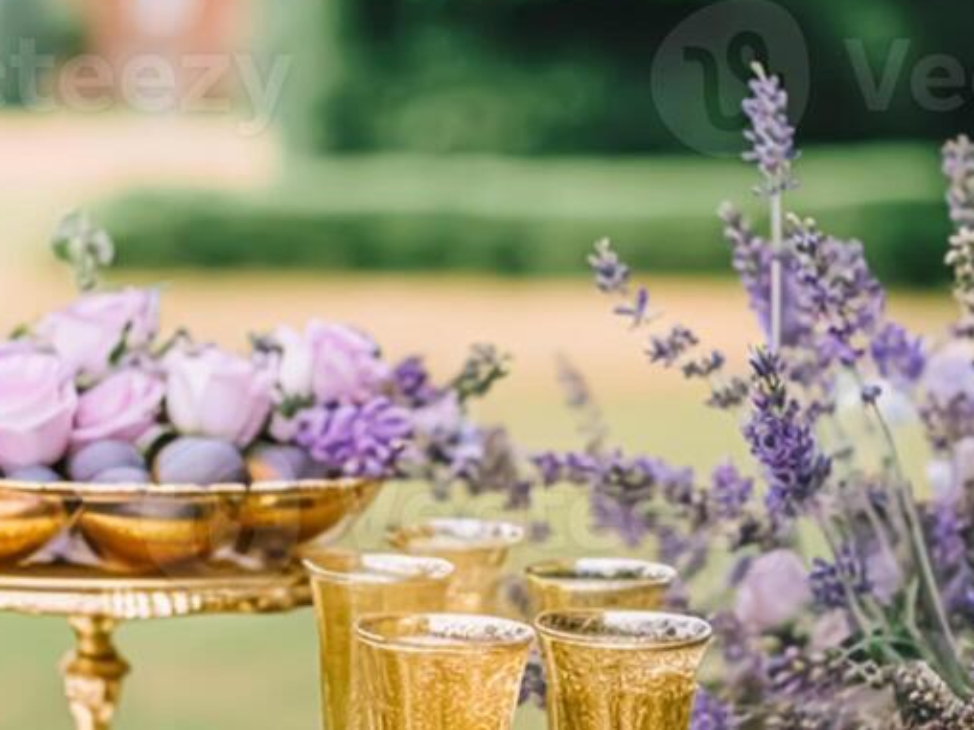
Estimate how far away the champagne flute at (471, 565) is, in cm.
138.2
